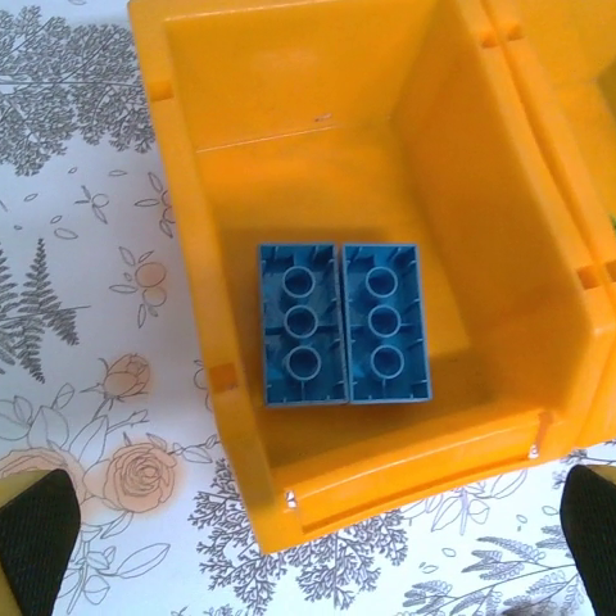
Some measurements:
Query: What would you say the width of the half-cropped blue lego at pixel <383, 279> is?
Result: approx. 3.1 cm
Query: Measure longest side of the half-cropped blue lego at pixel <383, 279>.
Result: approx. 6.2 cm
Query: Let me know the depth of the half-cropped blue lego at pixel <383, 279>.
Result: approx. 20.3 cm
